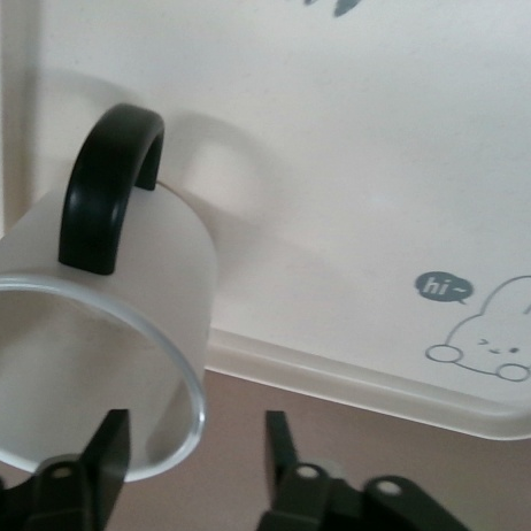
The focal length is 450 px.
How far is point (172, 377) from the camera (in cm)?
18.2
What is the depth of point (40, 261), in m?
0.125
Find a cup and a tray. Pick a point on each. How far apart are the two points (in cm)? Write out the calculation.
Cup: at (21, 353), depth ≈ 17.8 cm
Tray: at (376, 158), depth ≈ 17.1 cm
Offset across the image ≈ 16.0 cm
Depth offset = 17.8 − 17.1 = 0.7 cm
Total distance = √(offset across the image² + depth offset²) = √(16.0² + 0.7²) = 16.0 cm
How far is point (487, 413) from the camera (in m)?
0.251
